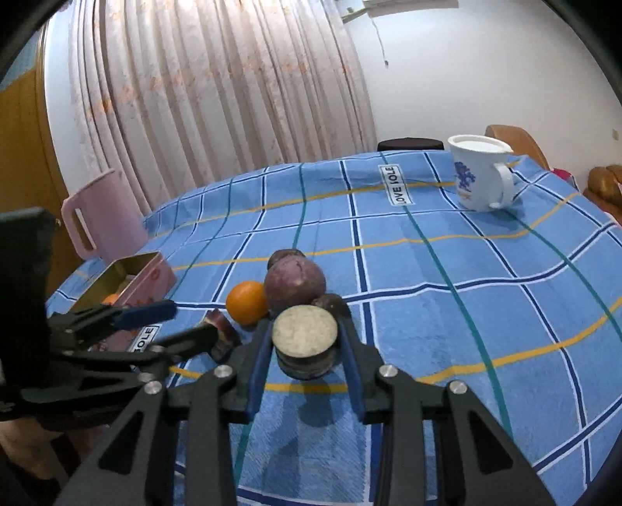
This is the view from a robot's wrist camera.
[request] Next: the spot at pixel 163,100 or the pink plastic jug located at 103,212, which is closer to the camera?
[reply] the pink plastic jug located at 103,212
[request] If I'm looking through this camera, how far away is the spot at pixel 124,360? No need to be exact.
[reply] 4 inches
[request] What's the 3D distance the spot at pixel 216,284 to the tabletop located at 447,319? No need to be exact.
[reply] 9 inches
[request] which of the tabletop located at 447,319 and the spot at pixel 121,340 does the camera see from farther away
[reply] the spot at pixel 121,340
